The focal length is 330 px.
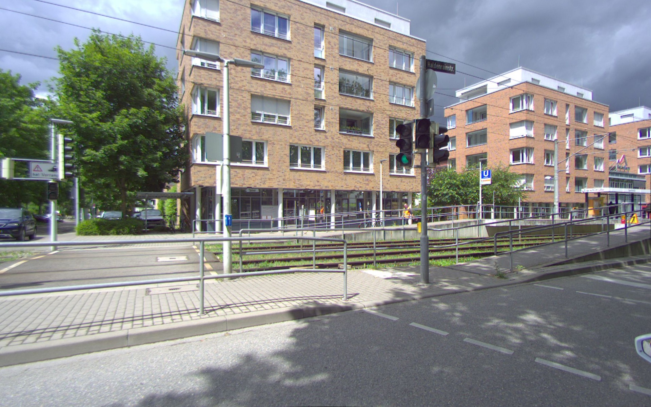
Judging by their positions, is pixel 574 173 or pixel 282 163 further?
pixel 574 173

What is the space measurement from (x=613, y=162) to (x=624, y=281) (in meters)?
54.5

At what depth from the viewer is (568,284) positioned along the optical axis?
263 inches

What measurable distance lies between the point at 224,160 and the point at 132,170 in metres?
17.3

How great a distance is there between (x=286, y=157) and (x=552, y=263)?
16.9 meters

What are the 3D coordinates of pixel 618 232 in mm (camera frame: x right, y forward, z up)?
(10388, 11935, -908)

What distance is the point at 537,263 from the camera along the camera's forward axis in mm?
8124

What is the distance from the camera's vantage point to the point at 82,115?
1650 cm

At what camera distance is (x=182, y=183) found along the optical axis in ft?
77.8

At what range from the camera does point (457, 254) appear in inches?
438

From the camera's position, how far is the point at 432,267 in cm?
804

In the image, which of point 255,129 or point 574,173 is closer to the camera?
point 255,129

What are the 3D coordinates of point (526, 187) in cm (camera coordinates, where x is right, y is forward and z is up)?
(1960, 3300, 177)

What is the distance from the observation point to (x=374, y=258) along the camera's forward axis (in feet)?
31.3

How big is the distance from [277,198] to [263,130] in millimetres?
4358

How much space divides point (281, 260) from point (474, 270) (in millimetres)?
4986

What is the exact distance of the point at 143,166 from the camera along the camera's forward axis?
67.9 feet

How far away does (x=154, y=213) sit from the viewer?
79.4 ft

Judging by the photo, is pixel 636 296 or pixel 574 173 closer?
pixel 636 296

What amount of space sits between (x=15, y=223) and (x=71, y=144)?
13.8 ft

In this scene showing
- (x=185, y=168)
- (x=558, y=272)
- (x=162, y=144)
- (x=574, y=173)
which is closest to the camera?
(x=558, y=272)

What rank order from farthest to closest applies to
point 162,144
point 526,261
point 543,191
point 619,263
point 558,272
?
1. point 543,191
2. point 162,144
3. point 619,263
4. point 526,261
5. point 558,272

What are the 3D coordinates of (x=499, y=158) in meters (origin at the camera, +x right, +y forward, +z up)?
(19.53, 37.88, 5.15)
